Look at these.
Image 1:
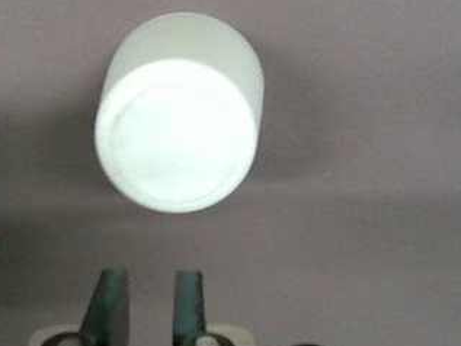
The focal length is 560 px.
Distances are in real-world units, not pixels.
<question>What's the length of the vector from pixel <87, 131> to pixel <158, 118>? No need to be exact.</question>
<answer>101 mm</answer>
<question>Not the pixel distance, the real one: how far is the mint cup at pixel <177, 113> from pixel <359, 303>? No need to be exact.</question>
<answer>I'd say 184 mm.</answer>
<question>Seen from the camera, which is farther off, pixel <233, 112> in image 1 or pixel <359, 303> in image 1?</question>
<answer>I think pixel <359, 303> in image 1.</answer>
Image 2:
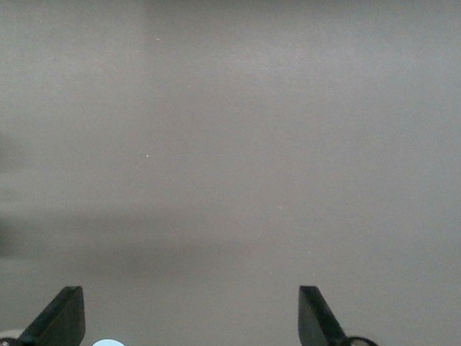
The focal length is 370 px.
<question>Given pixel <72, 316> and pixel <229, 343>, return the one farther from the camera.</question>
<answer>Pixel <229, 343>.</answer>
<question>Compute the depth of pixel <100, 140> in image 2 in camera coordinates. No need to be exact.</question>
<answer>It's 546 mm away.</answer>
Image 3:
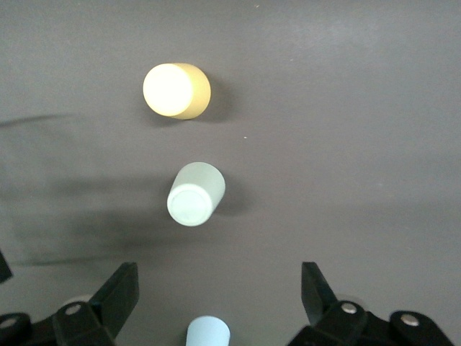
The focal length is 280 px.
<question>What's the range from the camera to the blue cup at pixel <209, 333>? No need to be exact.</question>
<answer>Somewhere near 461 mm.</answer>
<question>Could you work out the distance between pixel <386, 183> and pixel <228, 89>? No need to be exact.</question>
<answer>~275 mm</answer>
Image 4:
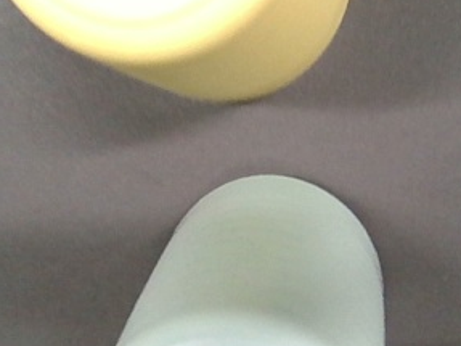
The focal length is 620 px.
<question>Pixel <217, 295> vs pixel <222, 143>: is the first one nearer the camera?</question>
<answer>Yes</answer>
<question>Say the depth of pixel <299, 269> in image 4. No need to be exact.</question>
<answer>I'd say 138 mm.</answer>
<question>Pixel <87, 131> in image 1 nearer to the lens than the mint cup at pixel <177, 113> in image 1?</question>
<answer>No</answer>
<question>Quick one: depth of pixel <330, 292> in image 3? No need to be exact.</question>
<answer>Estimated at 117 mm.</answer>
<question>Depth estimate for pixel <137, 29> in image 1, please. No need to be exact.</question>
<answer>I'd say 255 mm.</answer>
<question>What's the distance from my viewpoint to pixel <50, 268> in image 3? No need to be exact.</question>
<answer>I'd say 467 mm.</answer>
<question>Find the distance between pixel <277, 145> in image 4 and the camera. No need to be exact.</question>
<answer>190 mm.</answer>
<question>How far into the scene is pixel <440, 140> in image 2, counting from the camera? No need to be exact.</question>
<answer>That's 557 mm.</answer>
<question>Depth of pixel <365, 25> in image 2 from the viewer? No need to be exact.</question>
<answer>527 mm, roughly.</answer>
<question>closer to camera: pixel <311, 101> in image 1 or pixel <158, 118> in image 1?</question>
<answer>pixel <158, 118> in image 1</answer>
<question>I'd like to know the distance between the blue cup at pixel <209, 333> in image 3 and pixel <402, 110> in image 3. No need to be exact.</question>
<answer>Best guess: 457 mm.</answer>
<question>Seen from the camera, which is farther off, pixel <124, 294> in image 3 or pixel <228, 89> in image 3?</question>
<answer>Pixel <228, 89> in image 3 lies farther out.</answer>
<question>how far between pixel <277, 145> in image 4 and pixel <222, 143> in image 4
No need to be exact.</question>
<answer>Best guess: 17 mm.</answer>
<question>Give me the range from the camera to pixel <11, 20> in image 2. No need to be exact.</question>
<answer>Approximately 513 mm.</answer>
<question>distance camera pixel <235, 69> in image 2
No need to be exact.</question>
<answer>Approximately 533 mm.</answer>
